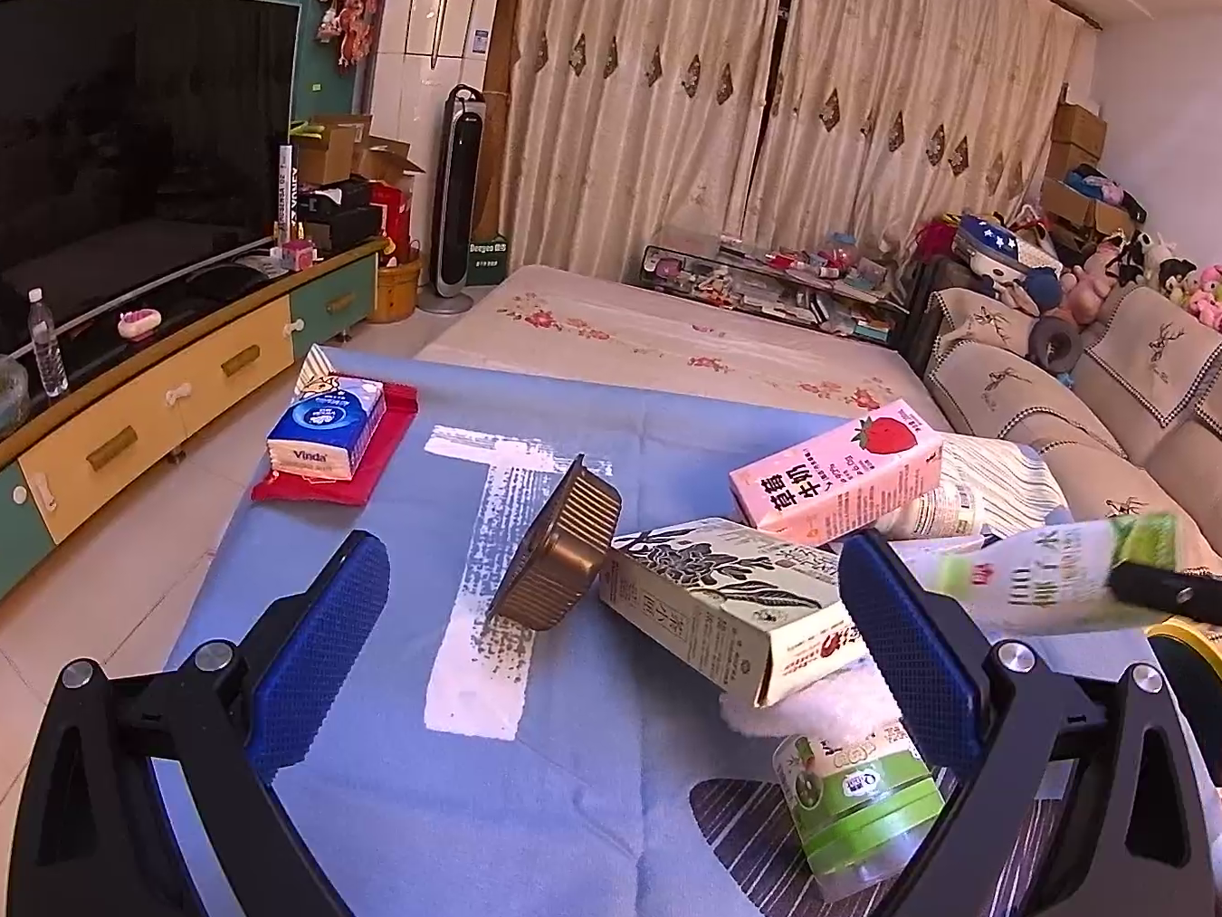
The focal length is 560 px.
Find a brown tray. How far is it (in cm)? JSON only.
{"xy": [562, 560], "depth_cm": 20.4}
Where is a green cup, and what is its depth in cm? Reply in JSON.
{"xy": [862, 813], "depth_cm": 12.9}
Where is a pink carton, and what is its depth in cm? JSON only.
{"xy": [839, 482], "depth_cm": 27.6}
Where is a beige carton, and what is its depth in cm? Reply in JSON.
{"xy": [729, 605], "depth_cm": 17.6}
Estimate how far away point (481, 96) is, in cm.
205.3
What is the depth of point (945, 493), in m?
0.300
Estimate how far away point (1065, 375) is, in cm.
164.5
